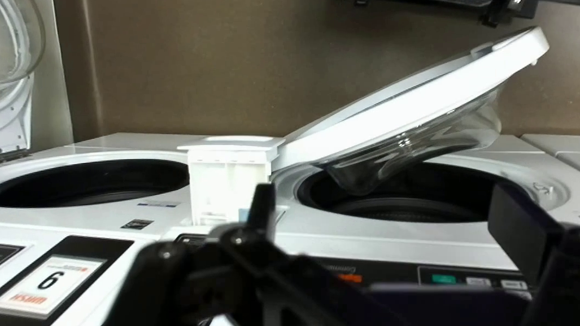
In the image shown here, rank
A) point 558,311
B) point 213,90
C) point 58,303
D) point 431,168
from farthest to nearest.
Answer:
point 213,90, point 431,168, point 58,303, point 558,311

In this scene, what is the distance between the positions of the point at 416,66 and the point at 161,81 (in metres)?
0.925

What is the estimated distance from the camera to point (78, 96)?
154.1 centimetres

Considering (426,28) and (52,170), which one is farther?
(426,28)

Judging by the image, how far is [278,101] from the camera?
142.3 centimetres

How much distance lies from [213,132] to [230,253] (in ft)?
4.718

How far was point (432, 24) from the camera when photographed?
1.240m

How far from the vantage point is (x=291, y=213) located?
0.598 m

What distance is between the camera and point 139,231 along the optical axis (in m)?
0.586

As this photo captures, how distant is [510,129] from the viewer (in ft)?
4.144

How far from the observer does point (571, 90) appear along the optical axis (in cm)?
119.9

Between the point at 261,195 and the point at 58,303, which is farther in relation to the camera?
the point at 58,303

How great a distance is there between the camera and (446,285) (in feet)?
1.363

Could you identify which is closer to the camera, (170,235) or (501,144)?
(170,235)

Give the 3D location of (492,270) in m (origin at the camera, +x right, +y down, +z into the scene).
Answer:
(0.221, 0.118, 0.431)

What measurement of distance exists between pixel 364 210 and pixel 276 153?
1.240 ft

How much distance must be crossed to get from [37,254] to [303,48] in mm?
1029

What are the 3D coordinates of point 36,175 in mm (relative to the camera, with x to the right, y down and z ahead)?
(-618, 30, 1003)

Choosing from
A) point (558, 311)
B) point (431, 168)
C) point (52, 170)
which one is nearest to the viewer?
point (558, 311)

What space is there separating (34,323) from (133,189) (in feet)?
2.371

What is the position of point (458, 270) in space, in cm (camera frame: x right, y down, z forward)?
(18.5, 11.8, 43.5)

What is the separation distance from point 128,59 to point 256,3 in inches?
21.53

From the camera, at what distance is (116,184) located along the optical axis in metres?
1.125
